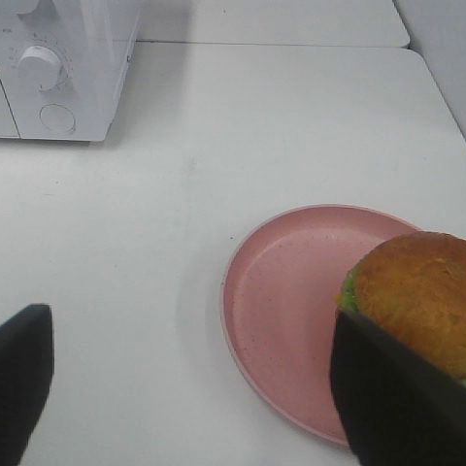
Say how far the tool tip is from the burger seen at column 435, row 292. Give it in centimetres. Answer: 21.5 centimeters
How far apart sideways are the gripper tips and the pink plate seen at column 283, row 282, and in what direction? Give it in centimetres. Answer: right: 7.9 centimeters
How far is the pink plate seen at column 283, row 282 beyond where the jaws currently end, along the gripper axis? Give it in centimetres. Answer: 26.2 centimeters
